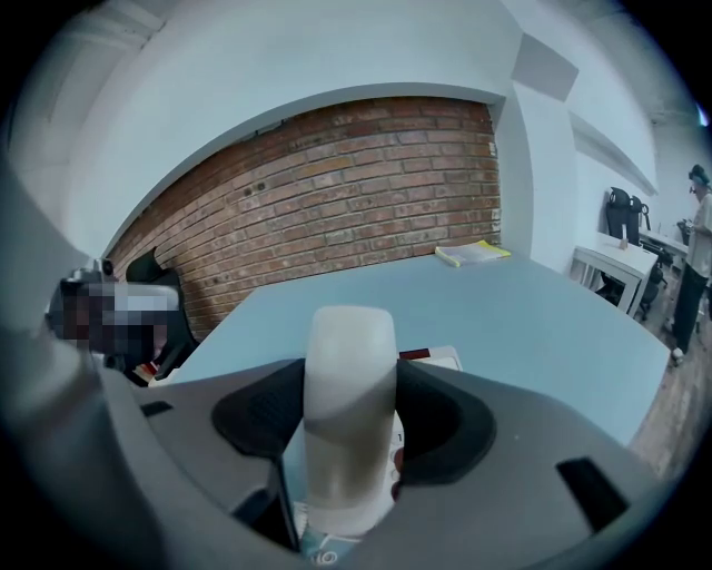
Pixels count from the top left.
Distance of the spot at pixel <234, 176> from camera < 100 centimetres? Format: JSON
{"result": true}

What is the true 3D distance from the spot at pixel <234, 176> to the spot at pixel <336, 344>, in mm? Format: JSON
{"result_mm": 879}

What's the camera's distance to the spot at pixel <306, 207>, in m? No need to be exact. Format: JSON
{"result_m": 0.65}

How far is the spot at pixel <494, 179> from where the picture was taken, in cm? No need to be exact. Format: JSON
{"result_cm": 57}

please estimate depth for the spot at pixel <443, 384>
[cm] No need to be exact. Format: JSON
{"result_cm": 6}

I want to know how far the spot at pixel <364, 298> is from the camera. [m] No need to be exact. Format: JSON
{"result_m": 0.50}

